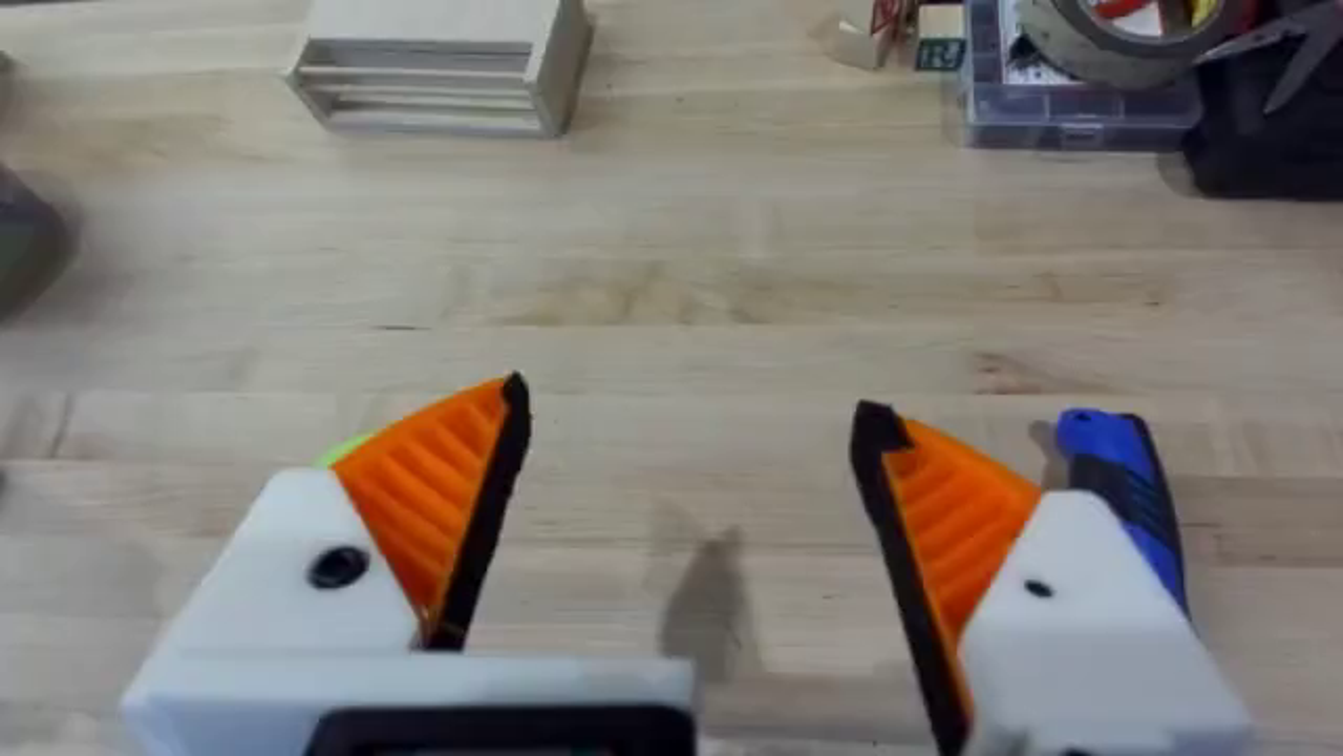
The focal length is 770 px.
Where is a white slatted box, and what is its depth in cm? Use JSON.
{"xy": [443, 53], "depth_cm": 52.1}
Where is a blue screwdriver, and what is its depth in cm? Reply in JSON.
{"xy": [1113, 473], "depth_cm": 37.0}
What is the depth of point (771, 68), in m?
0.541
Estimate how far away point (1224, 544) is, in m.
0.384
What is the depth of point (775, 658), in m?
0.387
